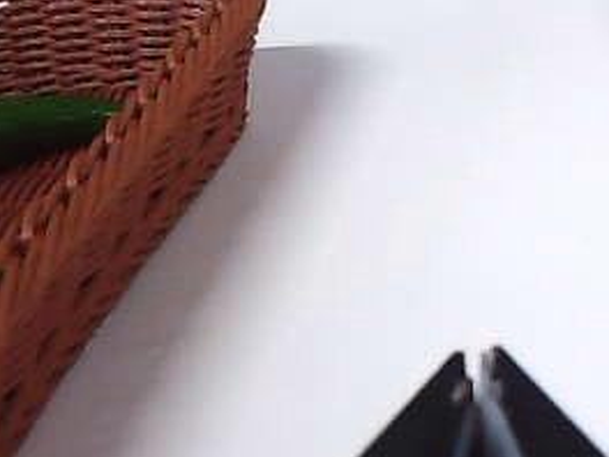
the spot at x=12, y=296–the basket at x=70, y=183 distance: 0.041 m.
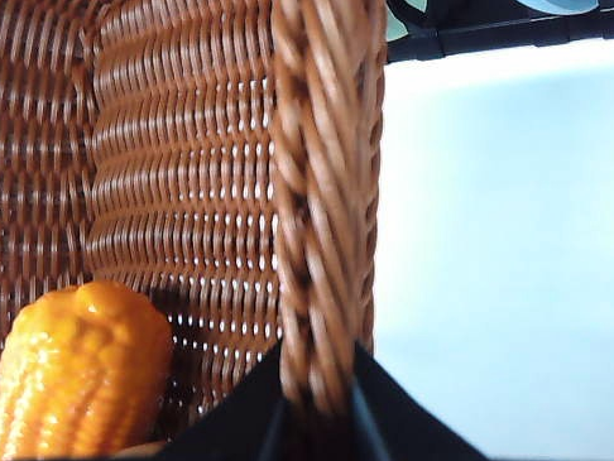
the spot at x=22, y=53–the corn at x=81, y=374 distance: 0.141 m.
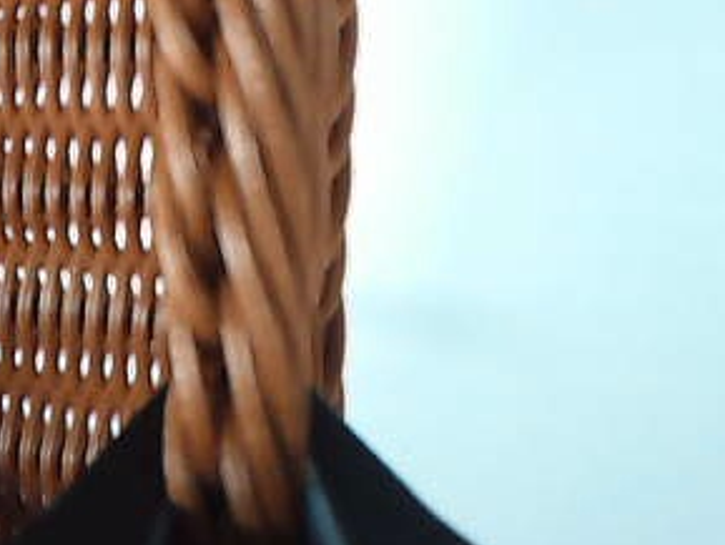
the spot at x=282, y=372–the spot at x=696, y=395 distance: 0.249 m.
